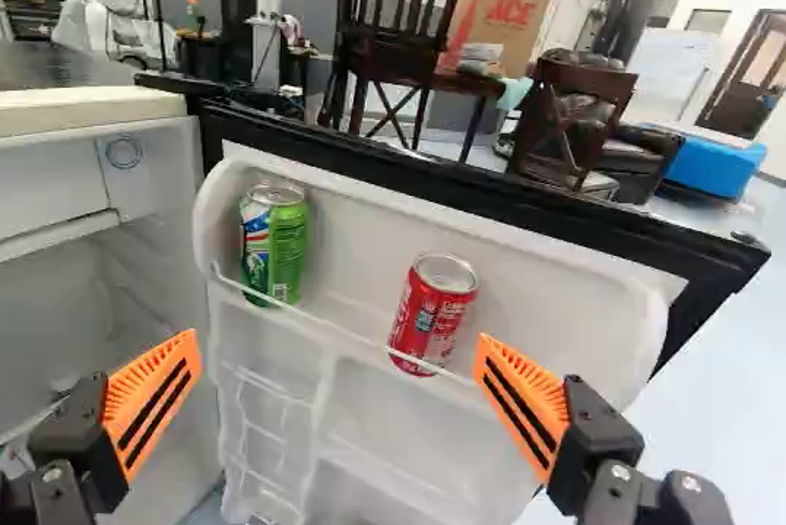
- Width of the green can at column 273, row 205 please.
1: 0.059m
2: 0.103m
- 1
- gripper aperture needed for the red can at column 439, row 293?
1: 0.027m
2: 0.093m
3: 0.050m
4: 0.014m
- 3
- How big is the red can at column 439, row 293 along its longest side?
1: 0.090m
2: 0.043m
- 1
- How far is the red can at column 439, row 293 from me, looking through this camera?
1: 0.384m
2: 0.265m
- 2
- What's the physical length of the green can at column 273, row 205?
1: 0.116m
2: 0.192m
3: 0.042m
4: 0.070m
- 1
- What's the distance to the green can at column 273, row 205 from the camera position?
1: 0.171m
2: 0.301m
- 2
